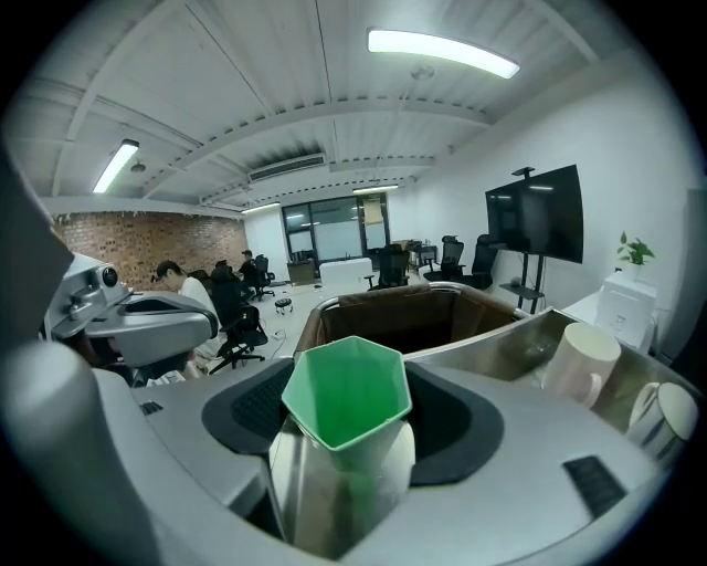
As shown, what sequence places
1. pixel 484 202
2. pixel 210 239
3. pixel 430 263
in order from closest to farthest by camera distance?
1. pixel 484 202
2. pixel 430 263
3. pixel 210 239

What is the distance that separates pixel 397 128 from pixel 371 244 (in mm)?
3037

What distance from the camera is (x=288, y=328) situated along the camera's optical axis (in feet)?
8.22

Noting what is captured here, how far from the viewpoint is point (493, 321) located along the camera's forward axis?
0.30 metres

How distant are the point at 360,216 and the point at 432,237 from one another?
204.1 cm

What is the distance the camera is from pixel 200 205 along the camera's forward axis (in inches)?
117.12

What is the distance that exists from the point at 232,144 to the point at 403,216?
14.086 feet

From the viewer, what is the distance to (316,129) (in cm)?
191.3

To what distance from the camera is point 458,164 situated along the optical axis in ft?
7.72

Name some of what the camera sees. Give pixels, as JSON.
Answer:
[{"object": "cup", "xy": [345, 401]}]

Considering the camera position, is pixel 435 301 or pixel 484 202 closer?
pixel 435 301

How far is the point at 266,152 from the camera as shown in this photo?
2221 millimetres

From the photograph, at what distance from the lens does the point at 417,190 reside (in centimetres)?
431.1

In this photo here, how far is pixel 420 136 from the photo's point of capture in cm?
219.4

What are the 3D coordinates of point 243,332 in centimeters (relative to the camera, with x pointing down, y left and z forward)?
(52.8, 108.9, 153.2)

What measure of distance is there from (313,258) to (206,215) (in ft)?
10.35

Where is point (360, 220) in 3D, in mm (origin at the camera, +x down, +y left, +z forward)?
(-1738, -352, 4569)

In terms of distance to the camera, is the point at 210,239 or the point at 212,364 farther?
the point at 210,239
